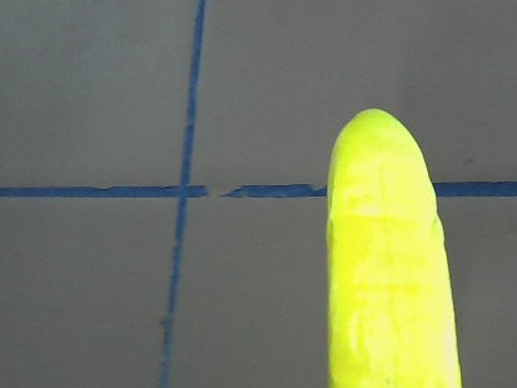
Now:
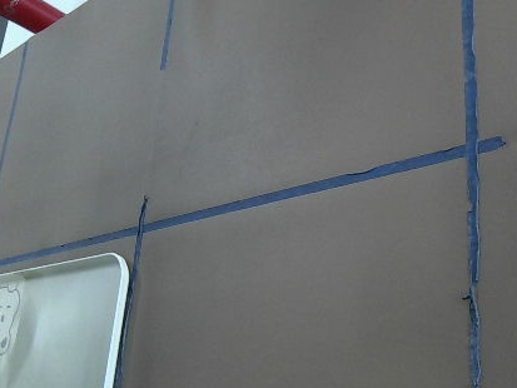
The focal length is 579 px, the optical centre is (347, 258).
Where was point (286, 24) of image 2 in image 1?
[54, 13]
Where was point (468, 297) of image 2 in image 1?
[165, 322]
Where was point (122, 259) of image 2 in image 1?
out of view
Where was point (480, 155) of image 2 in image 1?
[188, 199]
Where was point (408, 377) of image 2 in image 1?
[118, 378]
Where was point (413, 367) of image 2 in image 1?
[122, 371]
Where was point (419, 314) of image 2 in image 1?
[131, 328]
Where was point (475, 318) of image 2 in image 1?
[168, 339]
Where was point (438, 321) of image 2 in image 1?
[143, 336]
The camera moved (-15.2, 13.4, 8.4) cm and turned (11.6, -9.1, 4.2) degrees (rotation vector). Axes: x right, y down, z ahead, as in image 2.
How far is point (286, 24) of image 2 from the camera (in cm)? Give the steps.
Same point in image 1: (54, 13)
Lens distortion: small
With the camera's turn undone = (54, 13) rotated by (-11.6, 9.1, -4.2) degrees = (164, 169)
Shift in y = 169 - 24 = 145 px
Pixels from centre = 169 - 258 = -89 px
Depth = (focal length * move down - pixels from centre * move ahead) / shift = (579 * 13.4 - (-89) * 8.4) / 145 = (7758.6 - (-747.6)) / 145 = 8506.2 / 145 = 58.7 cm
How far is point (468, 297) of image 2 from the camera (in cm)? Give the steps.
Same point in image 1: (165, 322)
Lens distortion: small
With the camera's turn undone = (165, 322) rotated by (-11.6, 9.1, -4.2) degrees = (266, 451)
Shift in x = 266 - 468 = -202 px
Pixels from centre = 266 - 347 = -81 px
Depth = (focal length * move right - pixels from centre * move ahead) / shift = (579 * (-15.2) - (-81) * 8.4) / (-202) = (-8800.8 - (-680.4)) / (-202) = -8120.4 / (-202) = 40.2 cm
